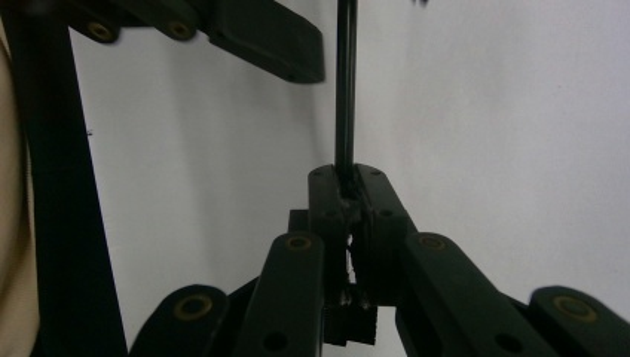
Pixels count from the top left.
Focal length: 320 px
**what is distance of the point at <391, 136> to the camera
A: 9 centimeters
B: 16 centimeters
C: 3 centimeters
D: 5 centimeters**
B: 16 centimeters

**what is distance of the point at <605, 128> to the camera
A: 7 centimeters
B: 64 centimeters
C: 15 centimeters
D: 31 centimeters**
C: 15 centimeters

**what is distance of the point at <507, 146> to the camera
A: 26 centimeters
B: 15 centimeters**
B: 15 centimeters

**what is distance of the point at <525, 95> to the camera
A: 15 centimeters
B: 8 centimeters**
A: 15 centimeters

**what is distance of the point at <391, 81> to the camera
A: 26 centimeters
B: 16 centimeters**
B: 16 centimeters

**what is distance of the point at <36, 250> to the camera
A: 65 centimeters
B: 35 centimeters
C: 119 centimeters
D: 19 centimeters**
D: 19 centimeters

